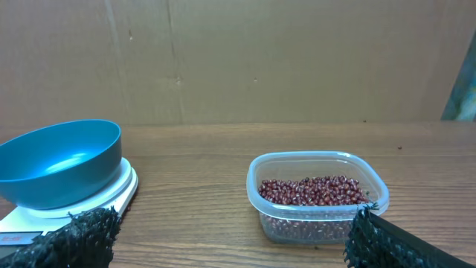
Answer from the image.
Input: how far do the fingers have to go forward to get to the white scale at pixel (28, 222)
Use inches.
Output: around 6.4 inches
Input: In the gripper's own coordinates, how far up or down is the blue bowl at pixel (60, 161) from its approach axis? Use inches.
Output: down by 5.4 inches
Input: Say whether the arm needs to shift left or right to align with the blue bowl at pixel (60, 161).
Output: left
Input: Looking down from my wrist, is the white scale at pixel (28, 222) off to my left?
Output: yes
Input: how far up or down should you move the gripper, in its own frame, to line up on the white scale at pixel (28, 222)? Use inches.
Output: down by 6.5 inches
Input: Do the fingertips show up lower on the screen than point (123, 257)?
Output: no
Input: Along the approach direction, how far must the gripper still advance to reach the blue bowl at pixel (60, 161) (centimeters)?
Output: around 26.9 centimeters
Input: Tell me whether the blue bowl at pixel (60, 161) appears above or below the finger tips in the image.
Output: above
